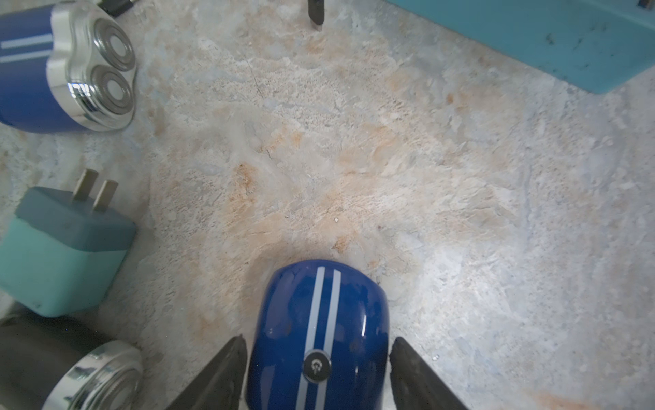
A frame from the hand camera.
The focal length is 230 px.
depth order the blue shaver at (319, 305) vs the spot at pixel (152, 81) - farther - the spot at pixel (152, 81)
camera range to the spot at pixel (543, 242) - 4.2 inches
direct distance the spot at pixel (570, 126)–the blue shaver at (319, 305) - 5.7 inches
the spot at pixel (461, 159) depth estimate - 4.5 inches
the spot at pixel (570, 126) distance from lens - 4.4 inches
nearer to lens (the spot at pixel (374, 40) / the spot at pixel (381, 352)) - the spot at pixel (381, 352)
